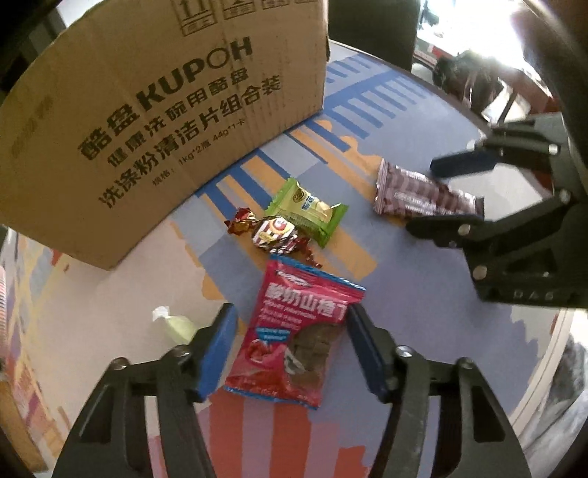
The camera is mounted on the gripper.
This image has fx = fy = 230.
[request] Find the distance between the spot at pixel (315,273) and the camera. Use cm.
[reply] 11.7 cm
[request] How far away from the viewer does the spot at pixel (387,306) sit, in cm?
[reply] 12.6 cm
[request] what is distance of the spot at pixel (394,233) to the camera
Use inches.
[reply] 5.4 in
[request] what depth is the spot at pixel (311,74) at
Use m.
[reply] 0.125 m
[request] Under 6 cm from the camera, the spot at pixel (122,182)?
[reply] nope
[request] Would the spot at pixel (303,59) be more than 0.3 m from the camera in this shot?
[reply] nope
